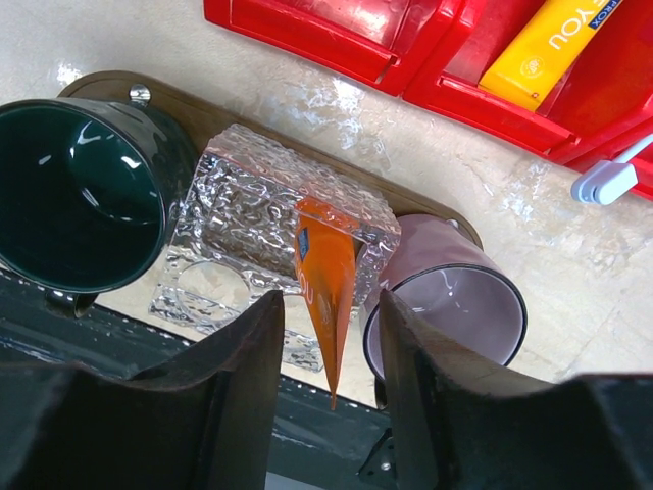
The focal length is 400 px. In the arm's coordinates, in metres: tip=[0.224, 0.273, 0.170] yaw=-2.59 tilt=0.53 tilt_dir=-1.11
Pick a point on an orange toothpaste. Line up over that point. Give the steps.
Orange toothpaste: pixel (327, 277)
Where the gripper would land: (330, 299)
Gap right in the picture: about -0.001 m
Gap up in the picture: about 0.008 m
Picture right, in the arm's axes = (cos(yaw), sin(yaw)) = (cos(-2.59), sin(-2.59)) = (-0.852, -0.524)
Picture up, in the arm's axes = (-sin(yaw), cos(yaw)) = (0.524, -0.852)
Move = gap right * picture right + gap up * picture up = -0.001 * (-0.852, -0.524) + 0.008 * (0.524, -0.852) = (0.005, -0.006) m
New position = tip + move = (0.224, 0.273) + (0.005, -0.006) = (0.229, 0.267) m
Distance to move = sqrt(0.005^2 + (-0.006)^2) = 0.008 m
Lined up to begin with (within 0.02 m)? 0.008 < 0.02, so yes
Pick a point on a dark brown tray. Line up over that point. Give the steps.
Dark brown tray: pixel (103, 83)
Where the gripper would land: (330, 299)
Gap right in the picture: about -0.128 m
Gap up in the picture: about 0.081 m
Picture right, in the arm's axes = (cos(yaw), sin(yaw)) = (cos(-2.59), sin(-2.59)) = (-0.852, -0.524)
Picture up, in the arm's axes = (-sin(yaw), cos(yaw)) = (0.524, -0.852)
Move = gap right * picture right + gap up * picture up = -0.128 * (-0.852, -0.524) + 0.081 * (0.524, -0.852) = (0.151, -0.002) m
New position = tip + move = (0.224, 0.273) + (0.151, -0.002) = (0.375, 0.271) m
Distance to move = sqrt(0.151^2 + (-0.002)^2) = 0.151 m
Lined up to begin with (within 0.02 m)? 0.151 >= 0.02, so no
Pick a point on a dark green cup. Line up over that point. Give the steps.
Dark green cup: pixel (71, 195)
Where the gripper would land: (330, 299)
Gap right in the picture: about -0.150 m
Gap up in the picture: about 0.018 m
Picture right, in the arm's axes = (cos(yaw), sin(yaw)) = (cos(-2.59), sin(-2.59)) = (-0.852, -0.524)
Picture up, in the arm's axes = (-sin(yaw), cos(yaw)) = (0.524, -0.852)
Move = gap right * picture right + gap up * picture up = -0.150 * (-0.852, -0.524) + 0.018 * (0.524, -0.852) = (0.137, 0.063) m
New position = tip + move = (0.224, 0.273) + (0.137, 0.063) = (0.361, 0.336) m
Distance to move = sqrt(0.137^2 + 0.063^2) = 0.151 m
Lined up to begin with (within 0.02 m)? 0.151 >= 0.02, so no
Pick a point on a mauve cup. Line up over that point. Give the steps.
Mauve cup: pixel (449, 296)
Where the gripper would land: (330, 299)
Gap right in the picture: about 0.091 m
Gap up in the picture: about -0.063 m
Picture right, in the arm's axes = (cos(yaw), sin(yaw)) = (cos(-2.59), sin(-2.59)) = (-0.852, -0.524)
Picture up, in the arm's axes = (-sin(yaw), cos(yaw)) = (0.524, -0.852)
Move = gap right * picture right + gap up * picture up = 0.091 * (-0.852, -0.524) + (-0.063) * (0.524, -0.852) = (-0.111, 0.006) m
New position = tip + move = (0.224, 0.273) + (-0.111, 0.006) = (0.113, 0.279) m
Distance to move = sqrt((-0.111)^2 + 0.006^2) = 0.111 m
Lined up to begin with (within 0.02 m)? 0.111 >= 0.02, so no
